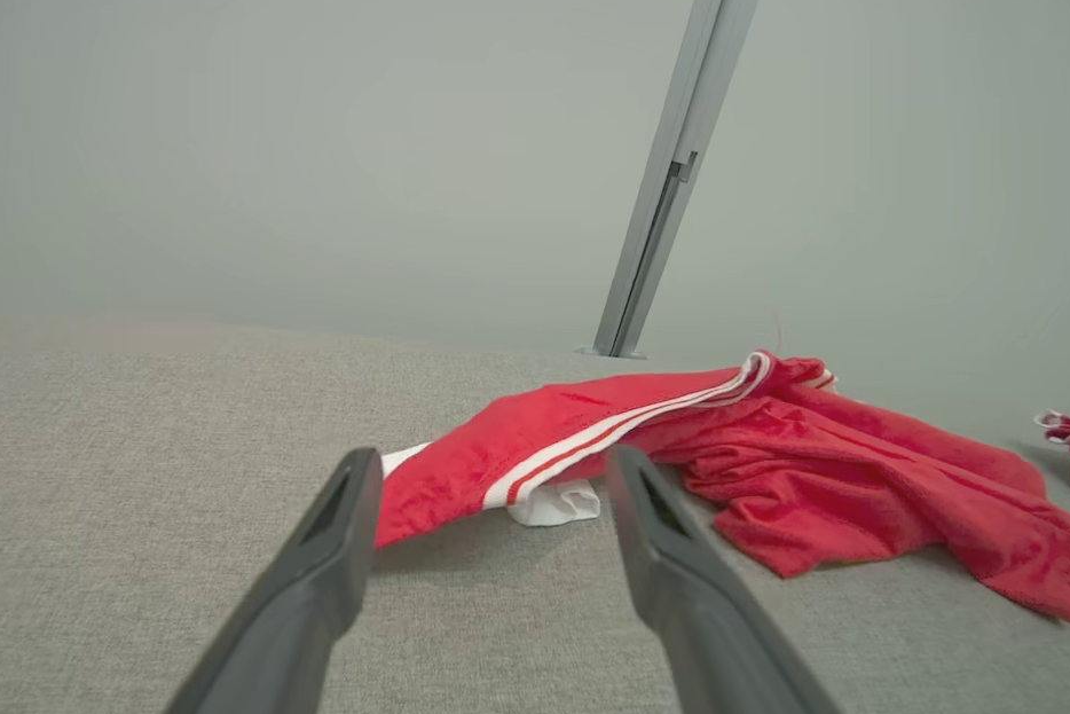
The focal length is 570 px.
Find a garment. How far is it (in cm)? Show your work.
Position in the image: (846, 485)
Opposite edges: (746, 552), (768, 353)
Size in the image = sqrt((768 - 746)**2 + (552 - 353)**2) = 200 px
Physical size ~ 9.6 cm
Distance from the camera = focal length * physical size / size in the image = 570 * 9.6 / 200 = 27.4 cm
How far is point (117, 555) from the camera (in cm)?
21.5
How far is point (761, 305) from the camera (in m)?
0.783
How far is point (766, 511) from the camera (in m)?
0.268
